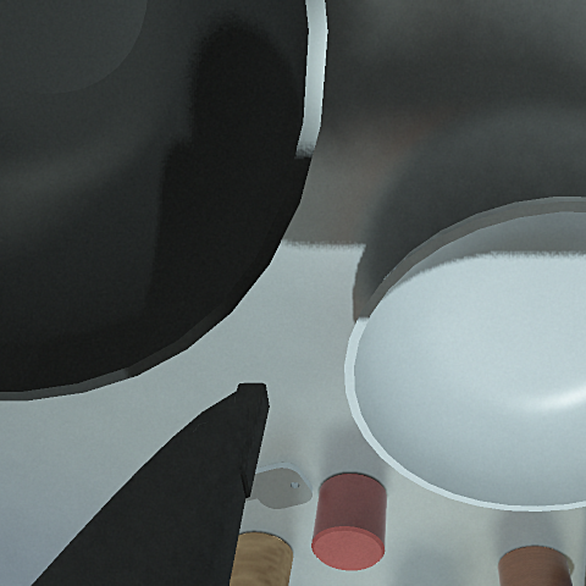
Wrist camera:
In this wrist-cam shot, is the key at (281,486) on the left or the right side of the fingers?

Left.

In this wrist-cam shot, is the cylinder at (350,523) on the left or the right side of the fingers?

Left.

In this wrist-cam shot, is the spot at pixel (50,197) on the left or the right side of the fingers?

Left.

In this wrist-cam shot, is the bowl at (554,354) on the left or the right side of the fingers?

Right.

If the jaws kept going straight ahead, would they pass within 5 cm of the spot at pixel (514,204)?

Yep.

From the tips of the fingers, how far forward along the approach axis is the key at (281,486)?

About 0.075 m.

